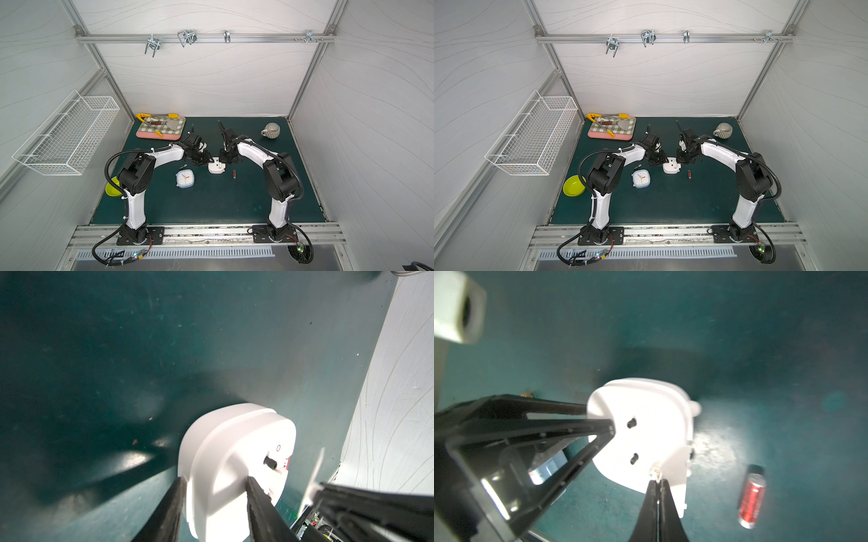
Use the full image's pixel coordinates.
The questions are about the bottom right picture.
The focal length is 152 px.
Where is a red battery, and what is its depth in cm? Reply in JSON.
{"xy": [752, 496], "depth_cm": 13.5}
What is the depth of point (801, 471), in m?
0.125
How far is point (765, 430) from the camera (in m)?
0.125
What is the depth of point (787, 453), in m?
0.125
